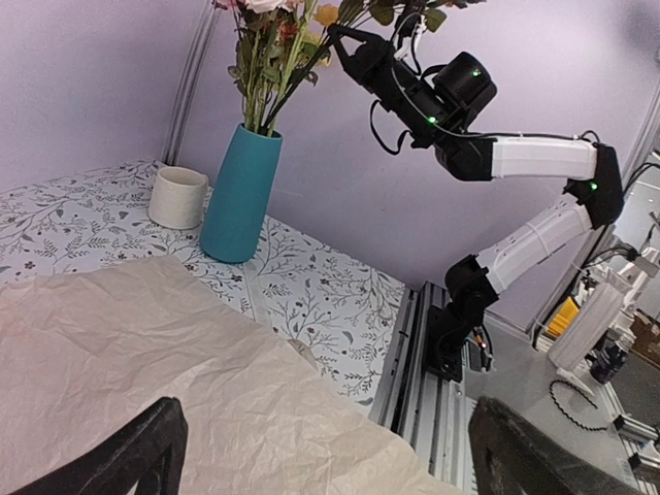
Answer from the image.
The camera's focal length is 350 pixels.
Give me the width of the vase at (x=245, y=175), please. approx. 8.4 centimeters
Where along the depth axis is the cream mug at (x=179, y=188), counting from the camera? approx. 54.4 centimeters
